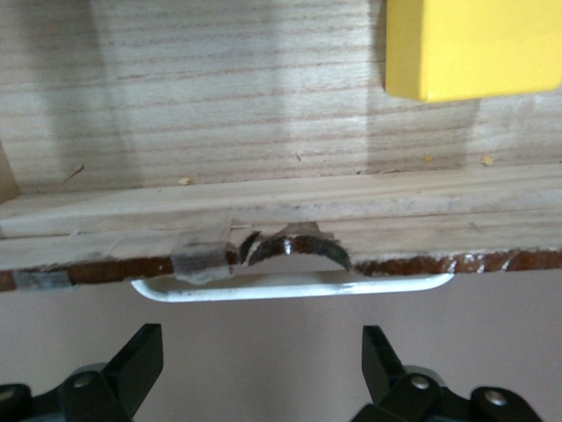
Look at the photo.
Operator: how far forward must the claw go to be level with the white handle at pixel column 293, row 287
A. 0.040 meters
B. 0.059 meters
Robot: B
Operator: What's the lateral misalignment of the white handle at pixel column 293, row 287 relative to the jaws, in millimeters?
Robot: 17 millimeters right
